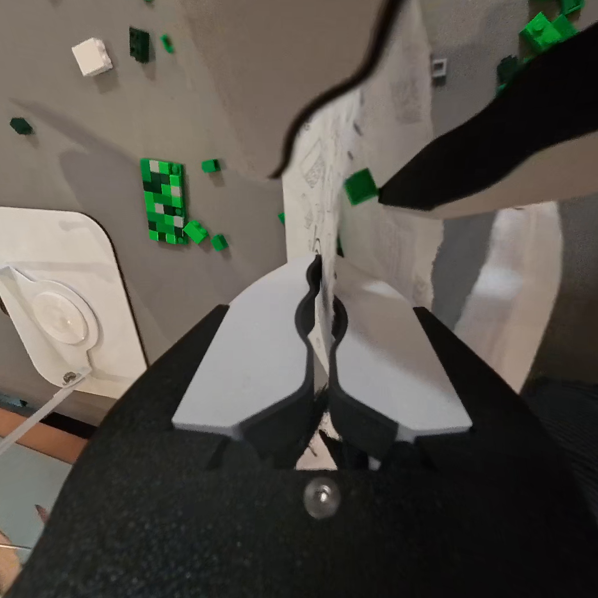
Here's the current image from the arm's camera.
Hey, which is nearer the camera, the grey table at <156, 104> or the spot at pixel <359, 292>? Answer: The spot at pixel <359, 292>
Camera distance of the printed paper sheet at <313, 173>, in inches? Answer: Approx. 5.2 inches
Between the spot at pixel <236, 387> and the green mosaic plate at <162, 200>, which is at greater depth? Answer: The green mosaic plate at <162, 200>
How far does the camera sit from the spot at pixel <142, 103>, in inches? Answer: Approx. 8.8 inches
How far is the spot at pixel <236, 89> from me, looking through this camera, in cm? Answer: Approx. 3.8 centimetres
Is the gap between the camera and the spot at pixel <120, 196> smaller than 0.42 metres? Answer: Yes
